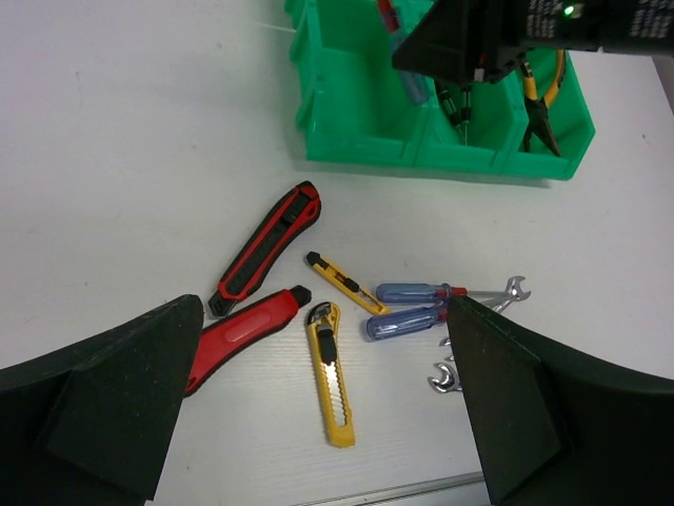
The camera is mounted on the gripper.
what's the side-to-side gap from the fingers to the red-black utility knife at 296,211
Give it in meters. Answer: left 0.036
How far away from the viewer does the yellow box cutter at 323,316 sit (meters)? Answer: 0.382
How deep is the red-black utility knife at 296,211 relative to the fingertips, in the gripper's pointing direction (meters)? Answer: 0.203
